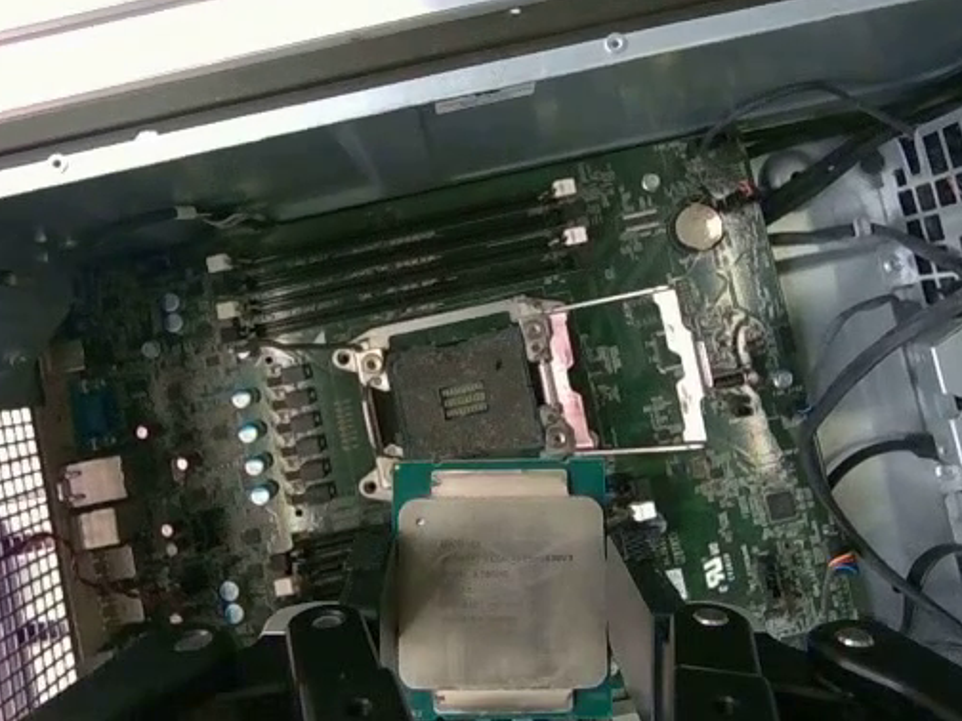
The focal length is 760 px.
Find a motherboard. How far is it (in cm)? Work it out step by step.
Position in the image: (585, 308)
Opposite edges: (68, 499), (797, 378)
Size in the image = √((797 - 68)² + (499 - 378)²) = 739 px
Physical size ≈ 30.1 cm
Depth = focal length × physical size / size in the image = 760 × 30.1 / 739 = 31.0 cm
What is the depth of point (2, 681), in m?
0.243
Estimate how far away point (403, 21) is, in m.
0.360
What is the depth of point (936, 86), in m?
0.320
